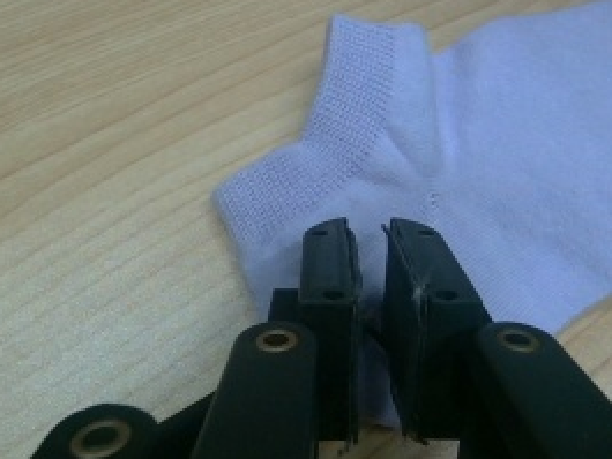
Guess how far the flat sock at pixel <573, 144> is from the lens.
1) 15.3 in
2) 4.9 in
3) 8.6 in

2) 4.9 in

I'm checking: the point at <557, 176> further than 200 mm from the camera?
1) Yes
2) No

2) No

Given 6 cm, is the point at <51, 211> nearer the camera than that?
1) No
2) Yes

1) No

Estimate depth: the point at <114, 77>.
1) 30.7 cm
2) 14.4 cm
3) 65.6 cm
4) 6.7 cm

2) 14.4 cm

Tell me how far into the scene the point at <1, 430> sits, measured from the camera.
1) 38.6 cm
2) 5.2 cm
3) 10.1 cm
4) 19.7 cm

3) 10.1 cm

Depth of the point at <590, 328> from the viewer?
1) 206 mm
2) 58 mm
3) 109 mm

3) 109 mm

